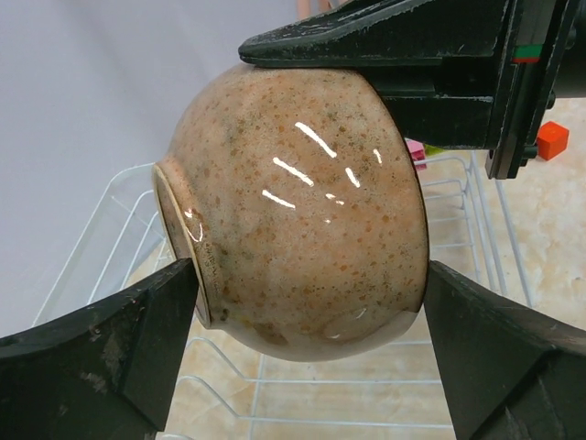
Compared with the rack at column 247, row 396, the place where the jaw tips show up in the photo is higher.
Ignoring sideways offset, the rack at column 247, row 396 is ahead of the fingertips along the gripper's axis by 2.9cm.
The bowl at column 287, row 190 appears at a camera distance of 11.4cm.
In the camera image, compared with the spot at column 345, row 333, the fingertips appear higher.
